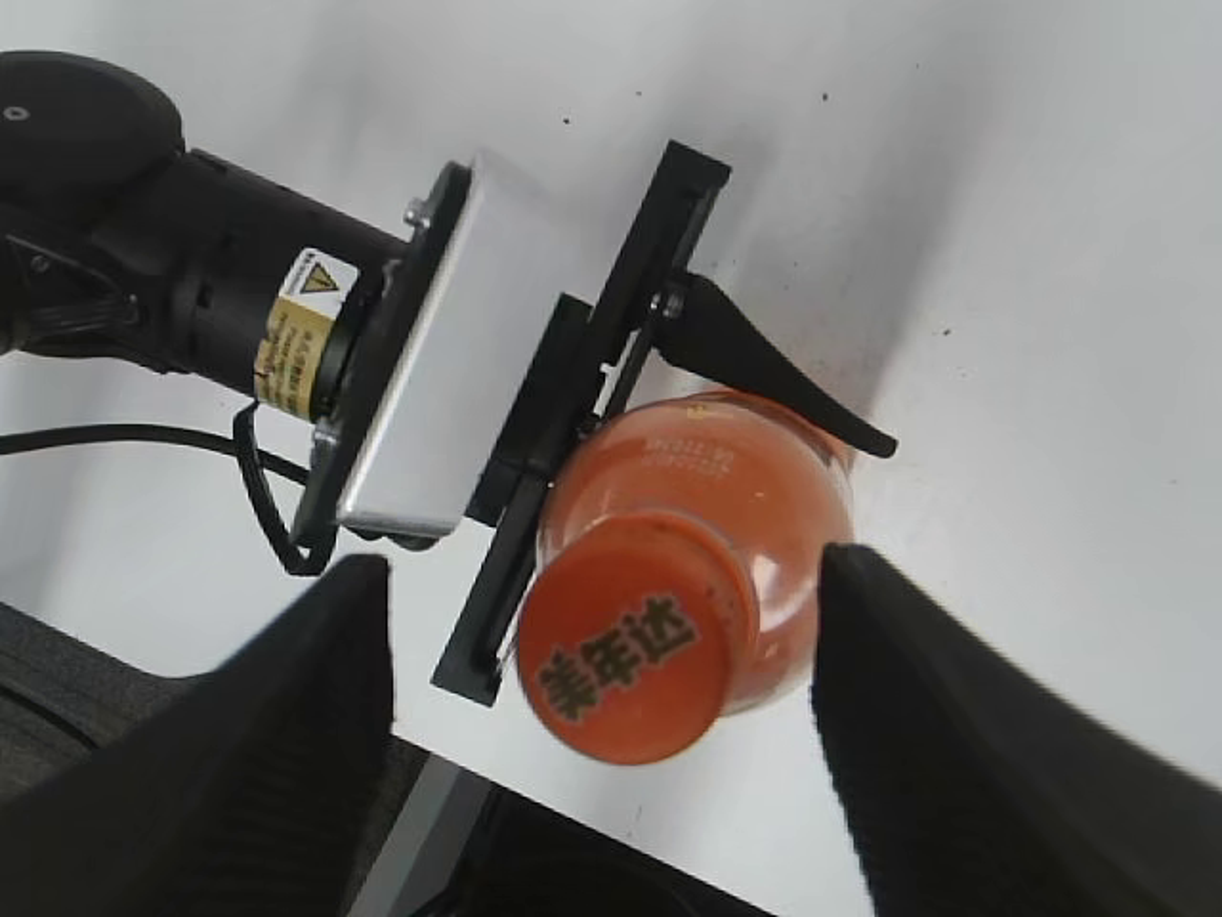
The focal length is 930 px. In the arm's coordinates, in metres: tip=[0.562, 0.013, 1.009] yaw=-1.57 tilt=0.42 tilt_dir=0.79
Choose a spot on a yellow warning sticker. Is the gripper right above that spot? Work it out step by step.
Yellow warning sticker: at (294, 339)
Going straight down, the gripper lands at: (606, 621)
Offset right in the image ≈ -0.104 m
Offset up in the image ≈ 0.031 m
Image right, in the arm's axes = (cos(yaw), sin(yaw)) = (cos(-1.57), sin(-1.57)) = (0.001, -1.000)
Image up, in the arm's axes = (-sin(yaw), cos(yaw)) = (1.000, 0.001)
Move = offset right · image right + offset up · image up = -0.104 · (0.001, -1.000) + 0.031 · (1.000, 0.001) = (0.031, 0.104) m
Goal = tip + move = (0.562, 0.013) + (0.031, 0.104) = (0.593, 0.117) m
Length of the move = √(0.031² + 0.104²) = 0.109 m
Lined up (within 0.02 m)? 0.109 ≥ 0.02, so no
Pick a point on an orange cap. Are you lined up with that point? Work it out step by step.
Orange cap: at (638, 629)
Going straight down, the gripper lands at: (606, 621)
Offset right in the image ≈ 0.006 m
Offset up in the image ≈ 0.001 m
Image right, in the arm's axes = (cos(yaw), sin(yaw)) = (cos(-1.57), sin(-1.57)) = (0.001, -1.000)
Image up, in the arm's axes = (-sin(yaw), cos(yaw)) = (1.000, 0.001)
Move = offset right · image right + offset up · image up = 0.006 · (0.001, -1.000) + 0.001 · (1.000, 0.001) = (0.001, -0.006) m
Goal = tip + move = (0.562, 0.013) + (0.001, -0.006) = (0.563, 0.007) m
Length of the move = √(0.001² + (-0.006)²) = 0.006 m
Lined up (within 0.02 m)? 0.006 < 0.02, so yes
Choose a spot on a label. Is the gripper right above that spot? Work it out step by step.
Label: at (319, 281)
Going straight down, the gripper lands at: (606, 621)
Offset right in the image ≈ -0.099 m
Offset up in the image ≈ 0.045 m
Image right, in the arm's axes = (cos(yaw), sin(yaw)) = (cos(-1.57), sin(-1.57)) = (0.001, -1.000)
Image up, in the arm's axes = (-sin(yaw), cos(yaw)) = (1.000, 0.001)
Move = offset right · image right + offset up · image up = -0.099 · (0.001, -1.000) + 0.045 · (1.000, 0.001) = (0.045, 0.099) m
Goal = tip + move = (0.562, 0.013) + (0.045, 0.099) = (0.607, 0.112) m
Length of the move = √(0.045² + 0.099²) = 0.109 m
Lined up (within 0.02 m)? 0.109 ≥ 0.02, so no
